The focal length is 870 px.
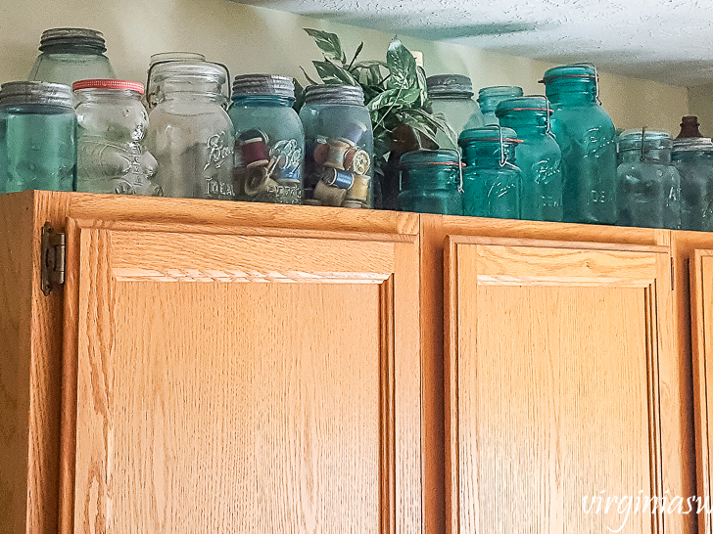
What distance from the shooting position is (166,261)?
984 millimetres

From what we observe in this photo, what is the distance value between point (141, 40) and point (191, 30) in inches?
3.7

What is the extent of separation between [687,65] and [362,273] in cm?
127

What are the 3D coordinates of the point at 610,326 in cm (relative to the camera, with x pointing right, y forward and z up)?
(42, 142, -10)

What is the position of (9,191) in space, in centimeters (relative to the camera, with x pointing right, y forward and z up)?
(-42, 108, 9)

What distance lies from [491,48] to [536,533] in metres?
1.04

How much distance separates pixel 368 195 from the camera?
1.24 metres

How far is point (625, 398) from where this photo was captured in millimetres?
1434

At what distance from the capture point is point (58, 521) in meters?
0.92

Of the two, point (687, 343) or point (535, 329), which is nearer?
point (535, 329)

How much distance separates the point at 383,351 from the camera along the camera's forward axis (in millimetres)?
1160

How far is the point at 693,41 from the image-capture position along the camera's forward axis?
1.81 meters

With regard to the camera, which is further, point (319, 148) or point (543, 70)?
point (543, 70)

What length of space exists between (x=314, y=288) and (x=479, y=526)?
432 millimetres

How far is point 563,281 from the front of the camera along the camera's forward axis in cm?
135

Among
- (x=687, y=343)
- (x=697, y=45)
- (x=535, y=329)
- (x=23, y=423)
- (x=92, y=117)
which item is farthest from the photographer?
(x=697, y=45)

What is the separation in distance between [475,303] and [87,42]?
2.15 ft

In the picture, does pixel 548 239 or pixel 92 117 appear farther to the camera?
pixel 548 239

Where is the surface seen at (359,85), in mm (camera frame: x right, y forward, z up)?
(6, 1384, 288)

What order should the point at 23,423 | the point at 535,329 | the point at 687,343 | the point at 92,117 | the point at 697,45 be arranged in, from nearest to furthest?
the point at 23,423
the point at 92,117
the point at 535,329
the point at 687,343
the point at 697,45

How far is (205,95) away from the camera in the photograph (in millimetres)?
1164

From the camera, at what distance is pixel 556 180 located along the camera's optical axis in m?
1.48

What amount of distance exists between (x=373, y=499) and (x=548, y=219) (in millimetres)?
589
